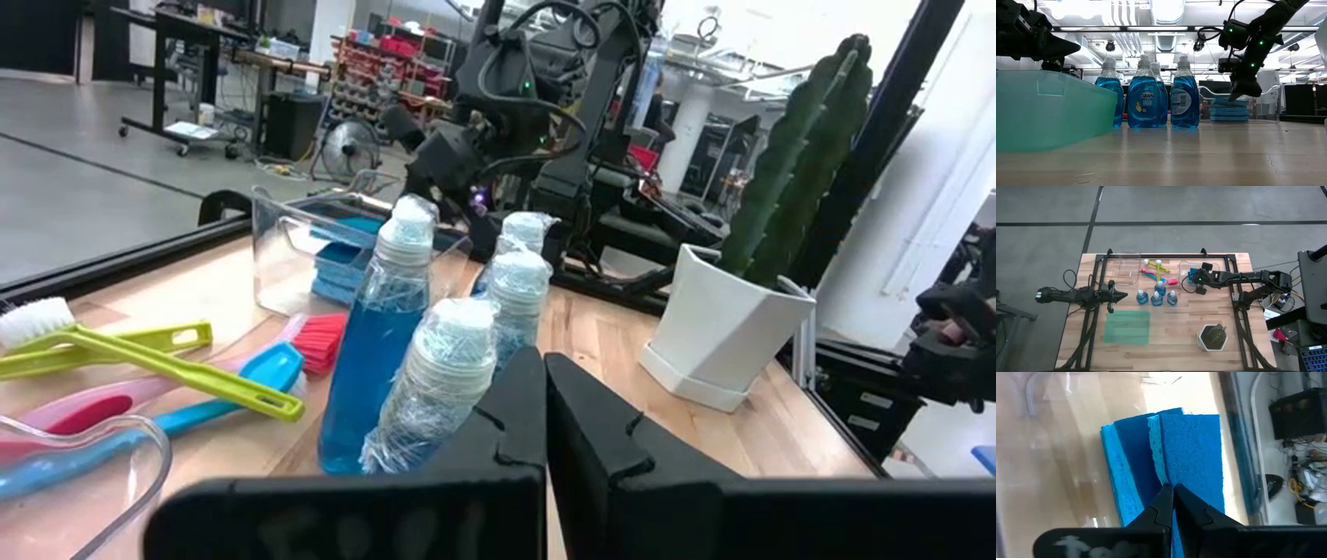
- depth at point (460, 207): 51.4 centimetres.
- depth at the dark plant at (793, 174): 45.5 centimetres.
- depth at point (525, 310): 24.6 centimetres.
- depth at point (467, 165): 48.6 centimetres.
